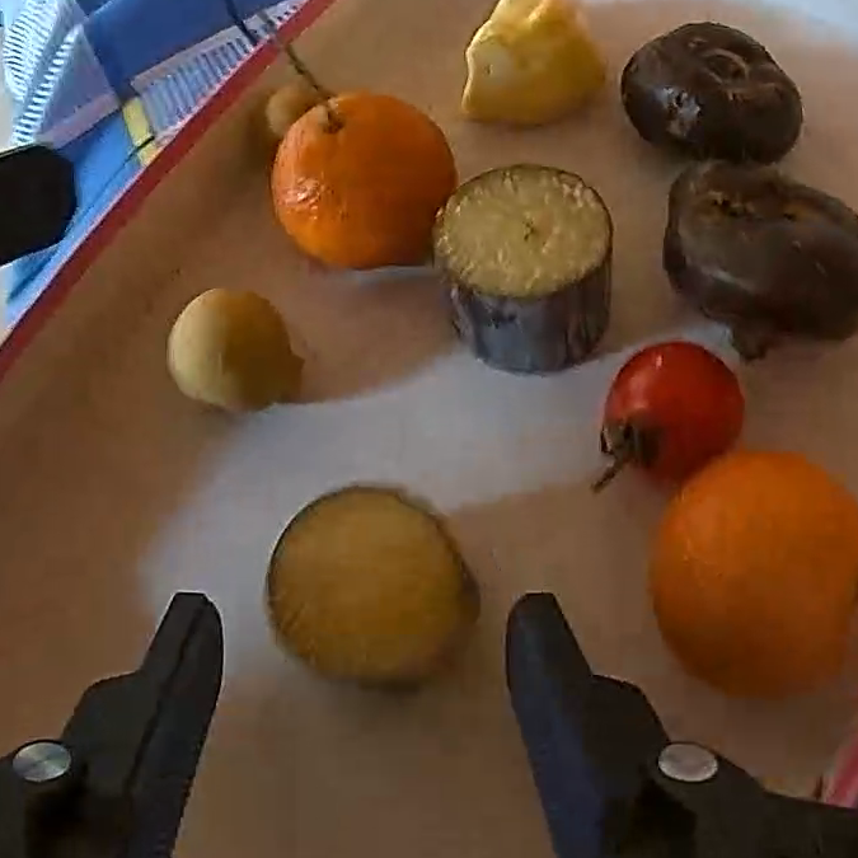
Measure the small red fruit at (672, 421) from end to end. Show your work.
True size ≈ 2.6 cm
Endpoints: (668, 485), (678, 340)
Size in the image = √((678 - 668)² + (485 - 340)²) = 145 px
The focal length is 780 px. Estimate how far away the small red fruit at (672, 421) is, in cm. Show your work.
Distance = focal length × true size / size in the image = 780 × 2.6 / 145 = 14.0 cm
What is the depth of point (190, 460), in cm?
17.4
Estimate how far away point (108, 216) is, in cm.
17.7
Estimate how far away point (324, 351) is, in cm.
17.7
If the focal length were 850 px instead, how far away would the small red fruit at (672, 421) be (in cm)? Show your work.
Distance = focal length × true size / size in the image = 850 × 2.6 / 145 = 15.2 cm
